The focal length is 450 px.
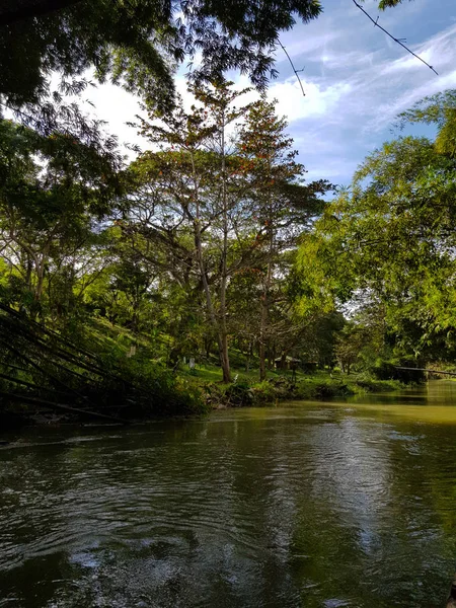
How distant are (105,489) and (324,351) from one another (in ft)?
143

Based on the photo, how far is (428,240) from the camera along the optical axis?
9.18 metres

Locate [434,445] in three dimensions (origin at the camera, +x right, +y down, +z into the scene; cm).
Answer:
(377, 258, 816)

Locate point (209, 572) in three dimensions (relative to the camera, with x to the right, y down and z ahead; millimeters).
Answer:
(-121, 1734, 2893)

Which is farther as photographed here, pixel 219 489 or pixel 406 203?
pixel 406 203

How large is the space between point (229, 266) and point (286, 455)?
16295 millimetres

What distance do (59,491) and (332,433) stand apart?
21.3 feet

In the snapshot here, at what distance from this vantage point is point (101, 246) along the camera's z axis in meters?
24.4

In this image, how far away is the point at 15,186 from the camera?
951 centimetres

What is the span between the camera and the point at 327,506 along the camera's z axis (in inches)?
173

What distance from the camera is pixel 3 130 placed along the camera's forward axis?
29.6 feet

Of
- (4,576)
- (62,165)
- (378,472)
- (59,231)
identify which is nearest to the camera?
(4,576)

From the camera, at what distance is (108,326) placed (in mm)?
28453

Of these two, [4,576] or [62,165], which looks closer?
[4,576]

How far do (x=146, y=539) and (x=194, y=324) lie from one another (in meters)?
14.4

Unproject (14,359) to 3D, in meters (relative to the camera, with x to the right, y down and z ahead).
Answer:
(-3.91, 1.01, 8.19)

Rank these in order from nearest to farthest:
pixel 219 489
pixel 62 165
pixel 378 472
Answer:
pixel 219 489, pixel 378 472, pixel 62 165

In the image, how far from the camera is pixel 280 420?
12.2m

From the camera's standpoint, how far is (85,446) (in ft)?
24.0

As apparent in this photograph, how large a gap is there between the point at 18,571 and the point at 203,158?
17.8 metres

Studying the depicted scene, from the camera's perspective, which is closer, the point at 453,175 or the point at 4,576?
the point at 4,576

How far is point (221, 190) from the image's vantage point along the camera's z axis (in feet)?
64.4

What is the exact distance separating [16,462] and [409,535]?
490 cm
